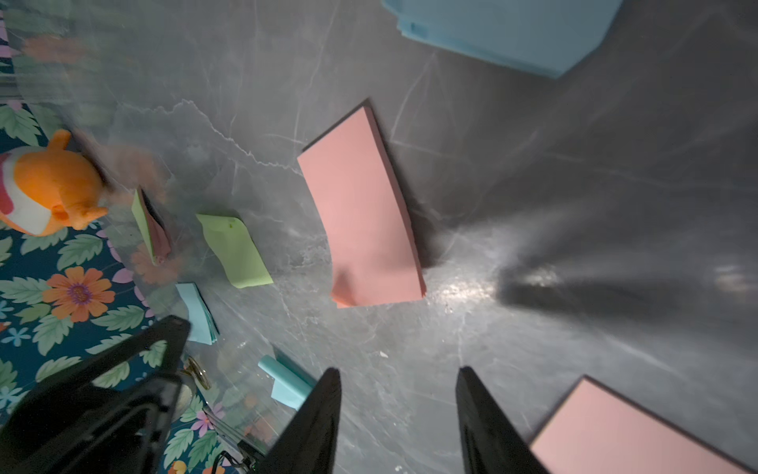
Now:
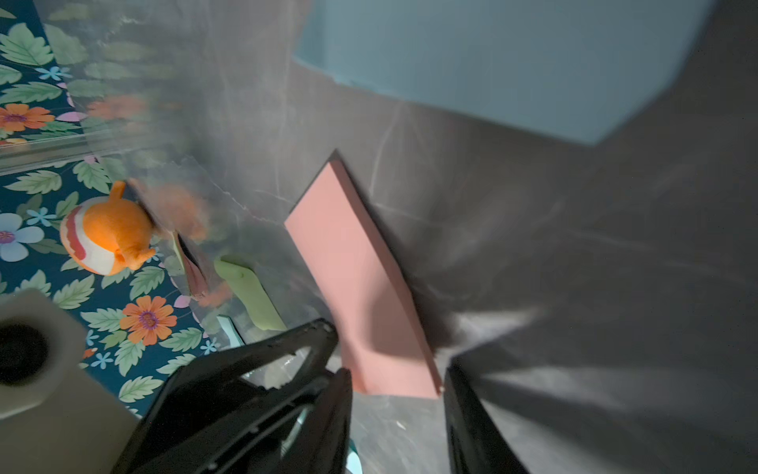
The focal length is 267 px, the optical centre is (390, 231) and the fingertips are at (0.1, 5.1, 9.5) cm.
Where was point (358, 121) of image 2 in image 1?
[392, 72]
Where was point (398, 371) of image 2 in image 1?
[389, 282]
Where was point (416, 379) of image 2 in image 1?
[405, 286]
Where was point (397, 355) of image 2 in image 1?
[391, 269]
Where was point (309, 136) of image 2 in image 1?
[341, 83]
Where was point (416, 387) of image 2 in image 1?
[404, 293]
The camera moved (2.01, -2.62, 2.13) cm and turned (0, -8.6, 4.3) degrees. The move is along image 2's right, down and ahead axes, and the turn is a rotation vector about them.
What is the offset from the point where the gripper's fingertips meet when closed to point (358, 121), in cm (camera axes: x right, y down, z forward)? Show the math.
In image 1: (392, 72)
Lens distortion: small
Without the rotation = (392, 72) rotated by (0, 8.6, -4.3) degrees = (420, 69)
Shift in x = 420 − 358 = 62 px
Pixels from centre = 420 − 390 = 30 px
Depth = (focal length × move right − pixels from centre × move ahead) / shift = (267 × 2.01 − 30 × 2.13) / 62 = (536.67 − 63.9) / 62 = 472.77 / 62 = 7.6 cm
Right of the camera ≈ -0.9 cm
Down from the camera ≈ -2.9 cm
From the fingertips = (right, down, depth) − fingertips = (-0.9, -2.9, 7.6) − (0.1, 5.1, 9.5) = (-1.0, -8.0, -1.9) cm
Between the fingers? no
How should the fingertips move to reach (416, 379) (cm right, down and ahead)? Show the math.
In image 1: (405, 286)
Lens distortion: small
Without the rotation = (405, 286) rotated by (0, 8.6, -4.3) degrees = (450, 284)
Shift in y = 284 − 379 = -95 px
Pixels from centre = 284 − 231 = 53 px
Depth = (focal length × move down − pixels from centre × move ahead) / shift = (267 × (-2.62) − 53 × 2.13) / (-95) = (-699.54 − 112.89) / (-95) = -812.43 / (-95) = 8.6 cm
Right of the camera ≈ 0.8 cm
Down from the camera ≈ 4.5 cm
From the fingertips = (right, down, depth) − fingertips = (0.8, 4.5, 8.6) − (0.1, 5.1, 9.5) = (0.7, -0.6, -0.9) cm
Between the fingers? yes
